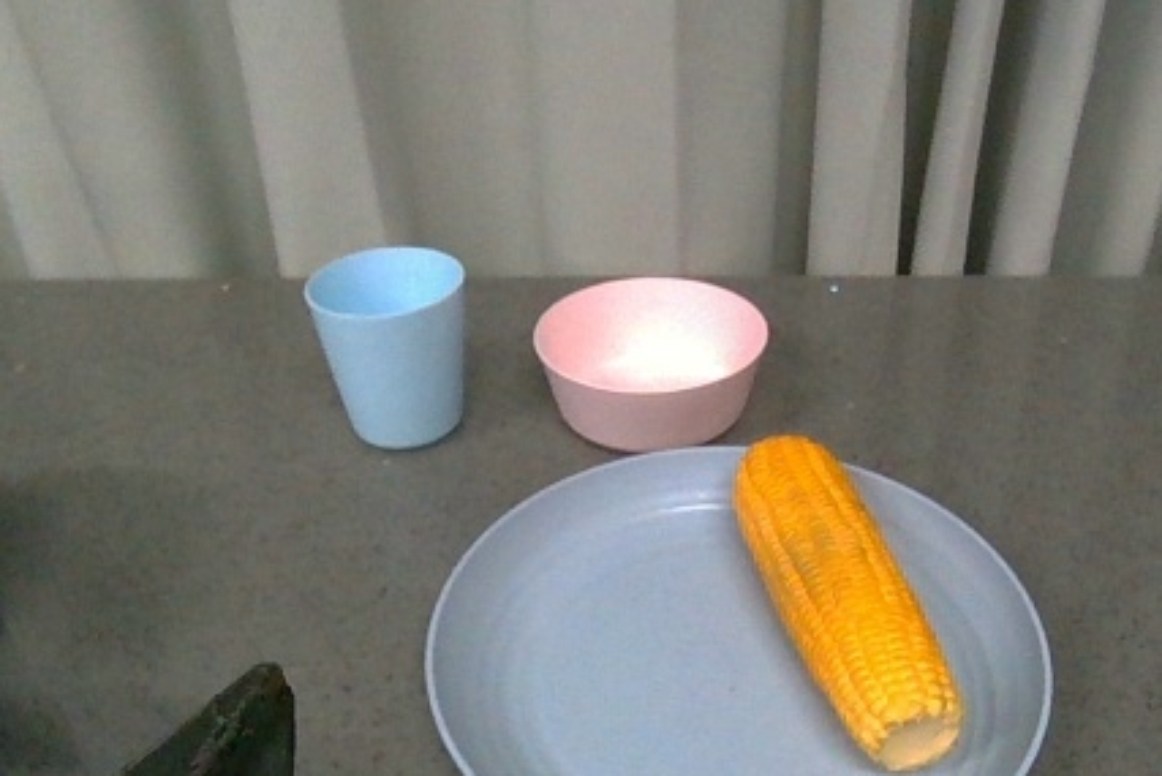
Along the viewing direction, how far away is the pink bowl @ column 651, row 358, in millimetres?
608 mm
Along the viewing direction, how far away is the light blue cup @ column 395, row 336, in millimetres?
506 mm
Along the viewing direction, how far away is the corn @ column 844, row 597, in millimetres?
385 mm
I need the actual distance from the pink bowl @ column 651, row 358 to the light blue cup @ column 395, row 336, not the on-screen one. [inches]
6.2 in
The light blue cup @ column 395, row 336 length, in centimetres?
10.2 cm
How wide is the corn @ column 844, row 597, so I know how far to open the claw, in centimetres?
4.5 cm
